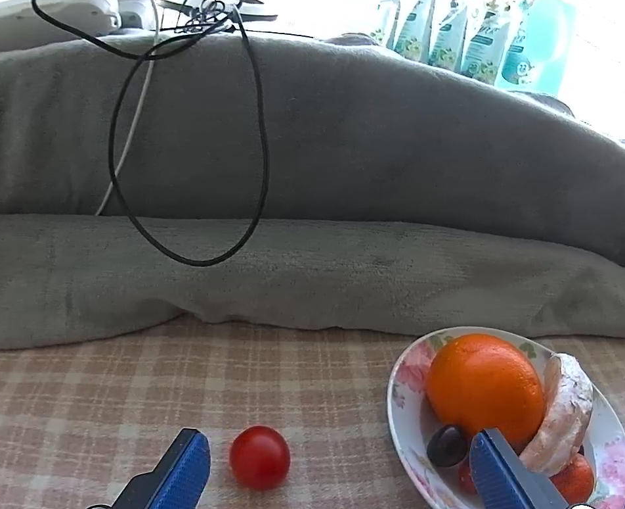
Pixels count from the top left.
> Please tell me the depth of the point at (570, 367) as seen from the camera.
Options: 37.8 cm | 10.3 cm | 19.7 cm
19.7 cm
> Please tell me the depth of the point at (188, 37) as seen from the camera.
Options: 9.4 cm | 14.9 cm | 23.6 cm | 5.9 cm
23.6 cm
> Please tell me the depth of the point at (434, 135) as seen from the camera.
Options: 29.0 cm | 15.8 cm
29.0 cm
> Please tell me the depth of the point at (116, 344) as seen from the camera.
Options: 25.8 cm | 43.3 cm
25.8 cm
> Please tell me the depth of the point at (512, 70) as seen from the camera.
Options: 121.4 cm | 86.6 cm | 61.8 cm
61.8 cm
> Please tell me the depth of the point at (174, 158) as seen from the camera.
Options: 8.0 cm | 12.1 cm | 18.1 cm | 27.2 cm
27.2 cm
